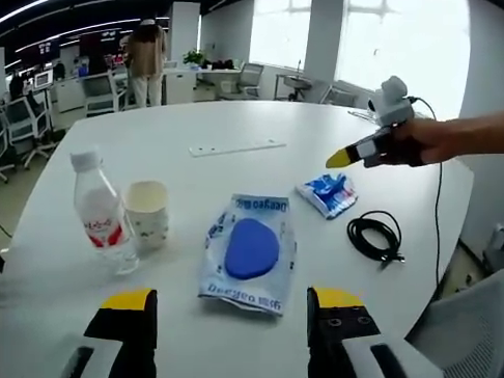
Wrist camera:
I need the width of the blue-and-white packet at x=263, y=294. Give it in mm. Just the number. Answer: 129
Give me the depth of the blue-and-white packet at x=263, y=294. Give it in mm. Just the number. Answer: 245
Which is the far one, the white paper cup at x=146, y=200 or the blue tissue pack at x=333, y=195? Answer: blue tissue pack
